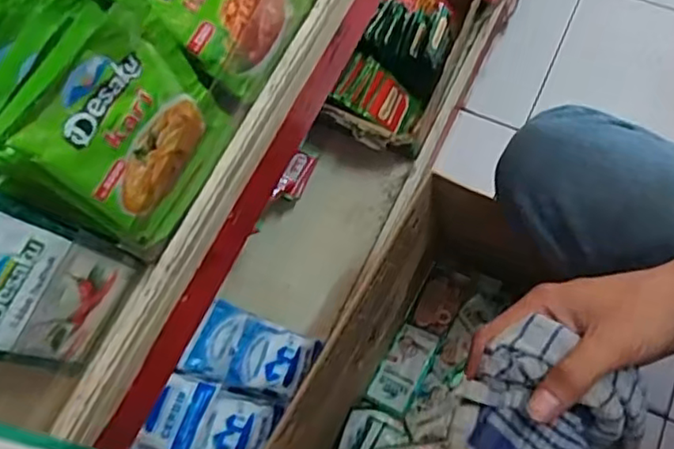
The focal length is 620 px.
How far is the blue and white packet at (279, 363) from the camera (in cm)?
70.2
